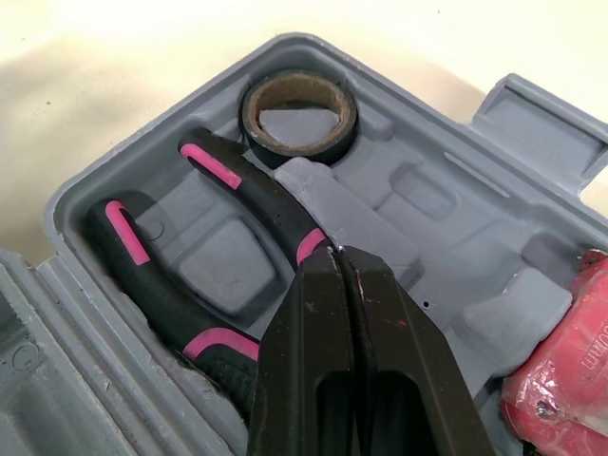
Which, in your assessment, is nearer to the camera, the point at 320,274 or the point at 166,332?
the point at 320,274

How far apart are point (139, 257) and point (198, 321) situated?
0.027 metres

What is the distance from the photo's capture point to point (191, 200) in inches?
5.00

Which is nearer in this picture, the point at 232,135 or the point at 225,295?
the point at 225,295

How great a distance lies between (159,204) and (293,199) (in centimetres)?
4.7

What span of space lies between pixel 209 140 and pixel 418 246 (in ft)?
0.259

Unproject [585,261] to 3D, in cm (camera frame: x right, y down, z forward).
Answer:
(8.5, 1.0, 11.1)

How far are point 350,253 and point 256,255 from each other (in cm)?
3.4

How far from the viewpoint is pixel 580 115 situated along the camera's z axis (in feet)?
0.353

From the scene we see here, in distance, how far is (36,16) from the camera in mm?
180

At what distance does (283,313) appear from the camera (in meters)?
0.069

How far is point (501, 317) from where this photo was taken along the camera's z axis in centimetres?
10.1

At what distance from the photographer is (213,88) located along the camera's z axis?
0.441 ft

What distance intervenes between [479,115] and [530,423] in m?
0.091

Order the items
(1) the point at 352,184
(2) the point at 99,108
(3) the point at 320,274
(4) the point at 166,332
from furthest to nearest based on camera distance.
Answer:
(2) the point at 99,108 > (1) the point at 352,184 > (4) the point at 166,332 > (3) the point at 320,274

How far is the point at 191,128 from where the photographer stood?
0.135 m

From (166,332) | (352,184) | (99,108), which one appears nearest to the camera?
(166,332)

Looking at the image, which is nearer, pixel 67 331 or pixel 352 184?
pixel 67 331

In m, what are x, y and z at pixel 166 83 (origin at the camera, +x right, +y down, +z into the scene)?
(-0.059, -0.062, 0.158)

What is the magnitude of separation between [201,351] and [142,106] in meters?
0.108

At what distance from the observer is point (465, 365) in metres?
0.099

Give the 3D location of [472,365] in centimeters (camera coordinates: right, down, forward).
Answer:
(4.5, 3.7, 9.9)

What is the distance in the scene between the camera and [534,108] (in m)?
0.115
